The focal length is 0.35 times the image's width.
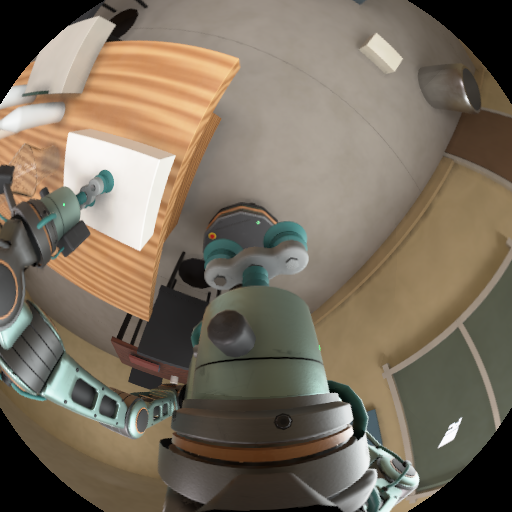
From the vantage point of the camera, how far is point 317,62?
62.5 centimetres

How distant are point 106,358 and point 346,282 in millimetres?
6507

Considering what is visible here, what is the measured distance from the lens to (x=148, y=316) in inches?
26.88

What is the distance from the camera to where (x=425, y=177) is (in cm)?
105.5

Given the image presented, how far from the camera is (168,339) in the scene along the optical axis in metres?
0.845

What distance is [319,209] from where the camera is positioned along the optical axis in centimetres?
130.6

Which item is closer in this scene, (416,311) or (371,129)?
(371,129)

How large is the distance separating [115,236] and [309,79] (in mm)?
1345

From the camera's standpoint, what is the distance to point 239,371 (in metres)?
0.042

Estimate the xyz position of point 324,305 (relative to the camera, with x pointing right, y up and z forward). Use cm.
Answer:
(82.2, -59.4, 198.9)

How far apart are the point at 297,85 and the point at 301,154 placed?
1.654ft

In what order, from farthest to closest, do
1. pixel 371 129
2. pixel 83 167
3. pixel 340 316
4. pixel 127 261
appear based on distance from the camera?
pixel 340 316, pixel 371 129, pixel 127 261, pixel 83 167

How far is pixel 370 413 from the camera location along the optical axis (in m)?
0.849

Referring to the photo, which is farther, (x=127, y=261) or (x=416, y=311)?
(x=416, y=311)

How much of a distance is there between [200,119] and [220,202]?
990 mm

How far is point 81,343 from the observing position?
126.20 inches

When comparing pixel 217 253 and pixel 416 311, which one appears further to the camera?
pixel 416 311

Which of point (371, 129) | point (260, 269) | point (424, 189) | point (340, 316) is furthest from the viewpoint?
point (340, 316)

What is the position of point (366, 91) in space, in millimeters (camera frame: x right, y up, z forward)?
(790, 1176, 711)

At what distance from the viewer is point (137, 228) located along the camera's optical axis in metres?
0.207

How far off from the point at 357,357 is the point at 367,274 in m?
0.840

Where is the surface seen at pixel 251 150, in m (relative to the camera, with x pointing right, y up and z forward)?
(-0.030, 0.694, 1.039)

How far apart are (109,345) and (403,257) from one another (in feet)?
19.708
